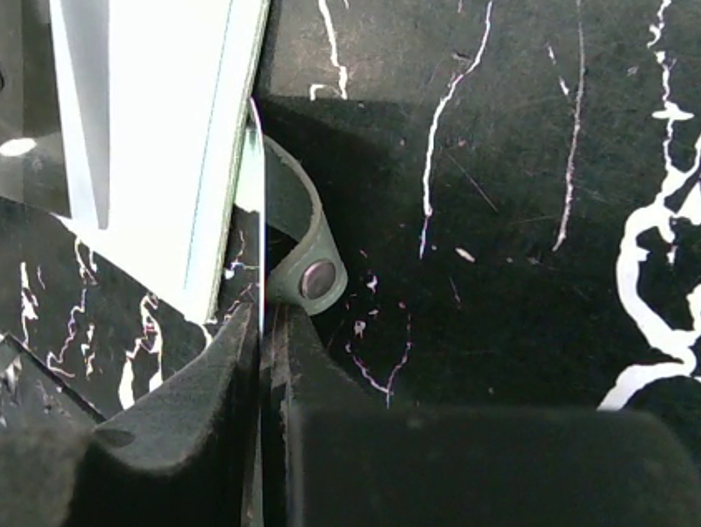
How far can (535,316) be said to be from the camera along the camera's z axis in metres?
0.14

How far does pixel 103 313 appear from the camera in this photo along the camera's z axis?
0.748 feet

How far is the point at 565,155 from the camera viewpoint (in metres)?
0.12

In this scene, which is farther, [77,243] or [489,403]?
[77,243]

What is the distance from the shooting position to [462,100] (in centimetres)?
12.9

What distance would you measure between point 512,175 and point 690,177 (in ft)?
0.10

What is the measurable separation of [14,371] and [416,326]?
22.6 cm

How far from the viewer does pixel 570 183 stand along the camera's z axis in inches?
4.83

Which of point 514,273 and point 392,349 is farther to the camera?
point 392,349

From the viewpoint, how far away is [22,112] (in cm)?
19.3

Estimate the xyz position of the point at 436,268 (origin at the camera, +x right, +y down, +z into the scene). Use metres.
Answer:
(0.018, 0.001, 0.145)

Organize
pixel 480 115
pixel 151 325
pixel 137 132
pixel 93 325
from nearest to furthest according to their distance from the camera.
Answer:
pixel 480 115
pixel 137 132
pixel 151 325
pixel 93 325

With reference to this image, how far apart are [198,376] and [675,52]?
3.58 inches

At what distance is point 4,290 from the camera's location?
0.878 ft

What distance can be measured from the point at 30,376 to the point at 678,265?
0.877 feet

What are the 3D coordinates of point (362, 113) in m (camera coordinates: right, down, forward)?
(0.003, -0.033, 0.142)

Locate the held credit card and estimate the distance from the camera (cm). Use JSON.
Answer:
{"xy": [44, 54], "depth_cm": 18.1}

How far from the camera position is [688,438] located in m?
0.13
